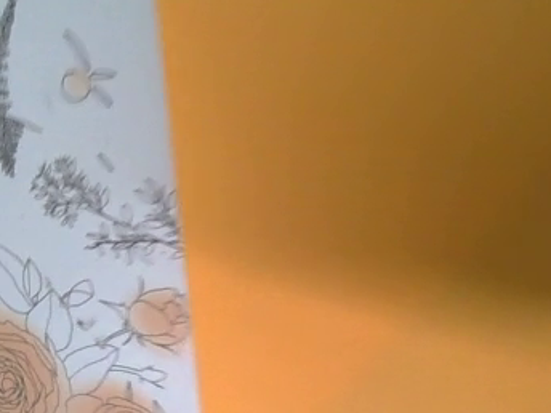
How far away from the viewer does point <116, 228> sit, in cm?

I'd estimate 17cm.

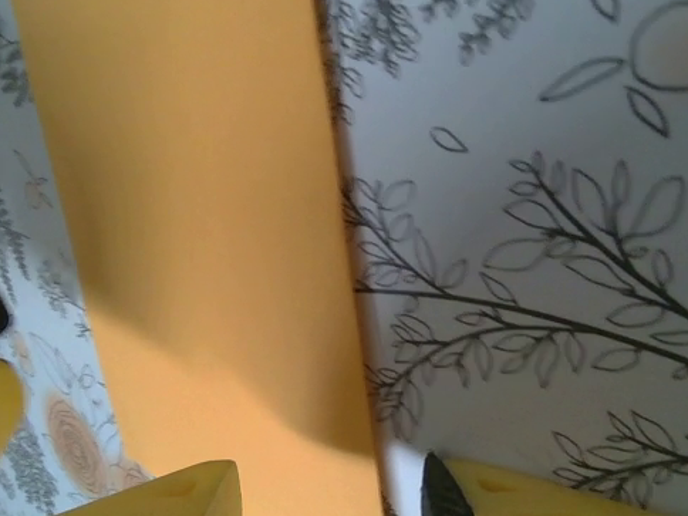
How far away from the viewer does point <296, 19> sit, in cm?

I'd estimate 9cm.

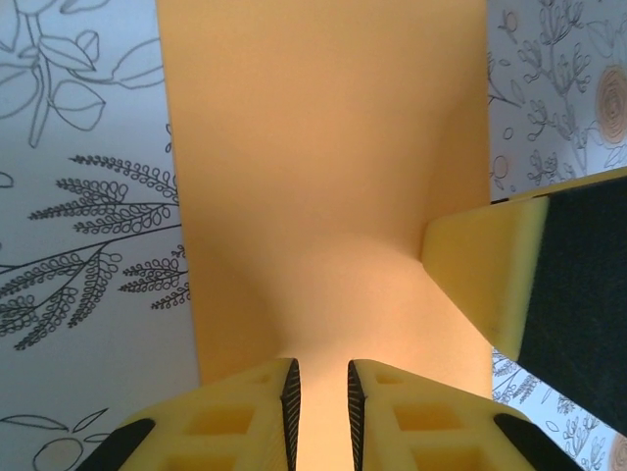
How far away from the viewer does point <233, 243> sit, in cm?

I'd estimate 10cm.

